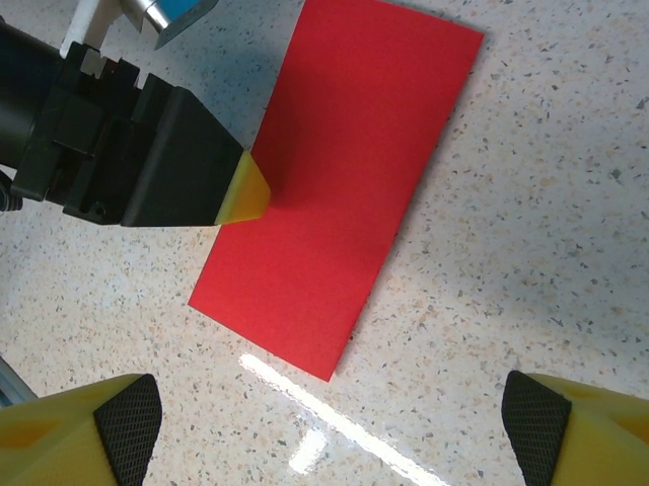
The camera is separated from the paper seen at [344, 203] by 22.1 centimetres.
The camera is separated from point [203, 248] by 26.0 centimetres.
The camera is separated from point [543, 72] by 18.6 centimetres.
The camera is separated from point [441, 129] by 20.3 centimetres.
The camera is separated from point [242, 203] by 18.5 centimetres.
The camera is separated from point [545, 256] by 17.7 centimetres.
